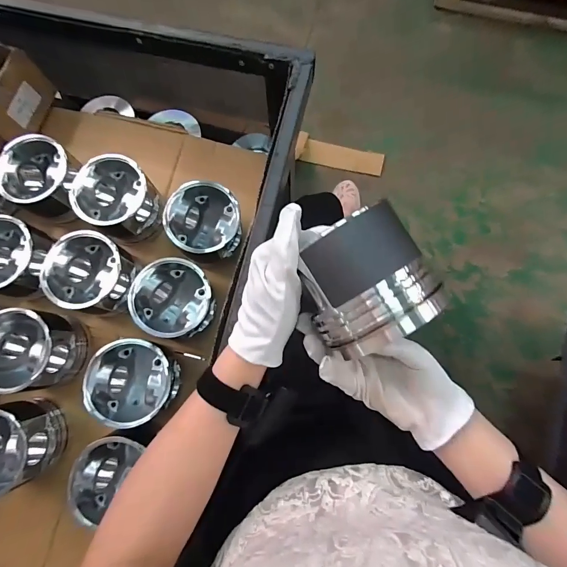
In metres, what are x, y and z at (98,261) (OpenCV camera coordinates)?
(-0.290, -0.034, 0.532)

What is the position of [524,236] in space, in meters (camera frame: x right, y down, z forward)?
(0.779, -0.152, 1.115)

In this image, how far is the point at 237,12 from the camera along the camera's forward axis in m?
1.33

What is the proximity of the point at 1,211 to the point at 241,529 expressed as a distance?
61.6 cm

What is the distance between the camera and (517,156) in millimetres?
1199

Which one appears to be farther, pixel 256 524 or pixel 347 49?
pixel 347 49

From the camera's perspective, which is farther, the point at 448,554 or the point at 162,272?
the point at 162,272

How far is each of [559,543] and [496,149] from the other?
1.30 metres

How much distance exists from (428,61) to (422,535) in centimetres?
160.3

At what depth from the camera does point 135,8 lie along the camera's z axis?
1.19 metres

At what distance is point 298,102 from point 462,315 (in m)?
0.98

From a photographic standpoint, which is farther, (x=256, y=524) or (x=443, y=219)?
(x=443, y=219)

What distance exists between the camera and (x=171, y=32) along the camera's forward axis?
19.34 inches

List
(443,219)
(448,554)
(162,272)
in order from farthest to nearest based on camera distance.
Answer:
(443,219), (162,272), (448,554)

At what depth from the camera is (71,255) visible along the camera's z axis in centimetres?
50.2

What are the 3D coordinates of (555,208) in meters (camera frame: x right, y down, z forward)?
(0.899, -0.248, 1.139)

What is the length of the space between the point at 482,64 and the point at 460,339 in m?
1.04

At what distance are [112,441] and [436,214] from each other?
119.1 centimetres

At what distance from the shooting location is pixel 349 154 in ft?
3.87

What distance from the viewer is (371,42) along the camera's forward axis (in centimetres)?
138.0

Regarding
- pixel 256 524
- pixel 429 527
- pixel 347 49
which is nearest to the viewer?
pixel 429 527

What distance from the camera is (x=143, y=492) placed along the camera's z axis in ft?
0.95

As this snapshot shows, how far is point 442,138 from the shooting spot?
1.36 m
